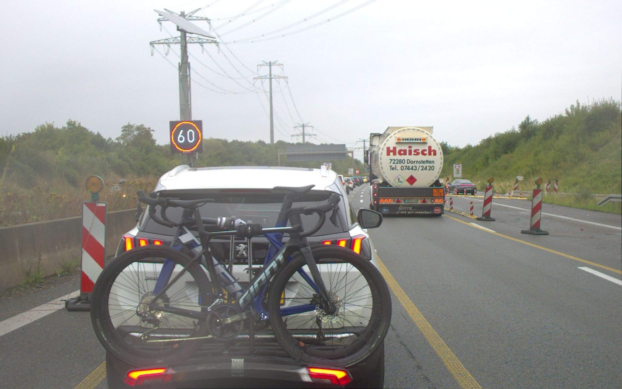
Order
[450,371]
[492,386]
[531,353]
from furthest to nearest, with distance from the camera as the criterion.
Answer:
1. [531,353]
2. [450,371]
3. [492,386]

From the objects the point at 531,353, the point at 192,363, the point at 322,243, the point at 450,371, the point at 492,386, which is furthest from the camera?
the point at 531,353

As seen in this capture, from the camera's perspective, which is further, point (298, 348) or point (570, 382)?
point (570, 382)

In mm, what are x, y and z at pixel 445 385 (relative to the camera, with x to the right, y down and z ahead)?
(999, 1411, 8086)

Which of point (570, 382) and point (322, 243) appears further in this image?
point (570, 382)

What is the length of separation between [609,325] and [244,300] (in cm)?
616

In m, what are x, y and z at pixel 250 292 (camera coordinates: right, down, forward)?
(-0.36, 0.61, 6.73)

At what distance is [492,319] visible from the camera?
38.5 feet

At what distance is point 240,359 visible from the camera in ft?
19.6

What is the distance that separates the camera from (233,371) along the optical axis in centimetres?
593

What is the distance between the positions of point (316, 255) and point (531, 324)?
5.81m

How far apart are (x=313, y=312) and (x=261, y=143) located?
3.82 ft

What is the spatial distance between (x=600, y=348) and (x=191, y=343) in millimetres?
4804

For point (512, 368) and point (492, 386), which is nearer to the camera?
point (492, 386)

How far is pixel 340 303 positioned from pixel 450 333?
4832mm

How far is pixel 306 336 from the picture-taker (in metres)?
6.59

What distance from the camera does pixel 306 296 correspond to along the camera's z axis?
667cm

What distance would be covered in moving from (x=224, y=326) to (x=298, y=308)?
65 cm

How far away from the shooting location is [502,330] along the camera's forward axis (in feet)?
36.4

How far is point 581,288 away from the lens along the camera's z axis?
15.2 meters

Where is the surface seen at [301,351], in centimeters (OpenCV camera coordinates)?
(-4, 90, 624)

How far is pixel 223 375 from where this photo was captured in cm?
590

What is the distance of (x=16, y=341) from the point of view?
33.1 feet
